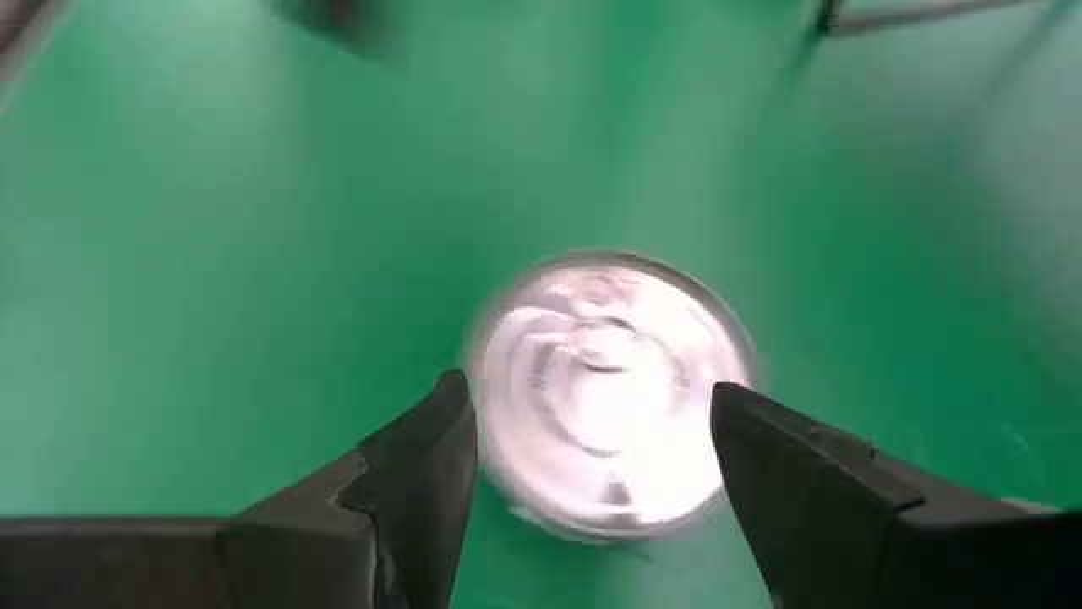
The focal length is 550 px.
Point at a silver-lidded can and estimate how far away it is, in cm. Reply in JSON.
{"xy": [577, 450], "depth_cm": 17.4}
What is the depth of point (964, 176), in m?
0.248
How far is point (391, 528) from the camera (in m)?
0.064
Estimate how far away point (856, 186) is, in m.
0.241
